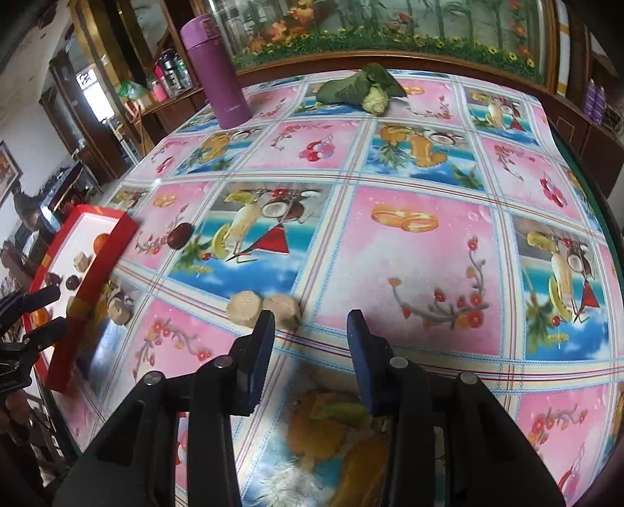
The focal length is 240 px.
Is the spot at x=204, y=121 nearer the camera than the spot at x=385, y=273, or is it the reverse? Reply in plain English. The spot at x=385, y=273 is nearer.
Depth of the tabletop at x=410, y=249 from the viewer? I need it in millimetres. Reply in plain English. Depth: 160 mm.
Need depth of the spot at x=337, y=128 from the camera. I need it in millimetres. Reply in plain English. 285 mm, roughly.
